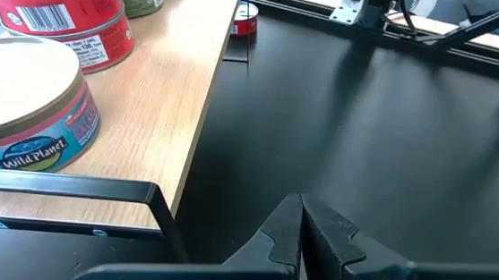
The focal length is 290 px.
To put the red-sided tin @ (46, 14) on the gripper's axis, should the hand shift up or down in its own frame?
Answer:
up
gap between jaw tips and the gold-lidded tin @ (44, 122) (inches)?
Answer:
5.6
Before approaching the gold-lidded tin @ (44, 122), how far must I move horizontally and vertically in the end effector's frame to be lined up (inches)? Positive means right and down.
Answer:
-5.2, -0.8
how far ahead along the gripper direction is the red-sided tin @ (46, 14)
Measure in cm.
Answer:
11.5
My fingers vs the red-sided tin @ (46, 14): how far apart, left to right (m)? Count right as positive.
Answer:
-0.164
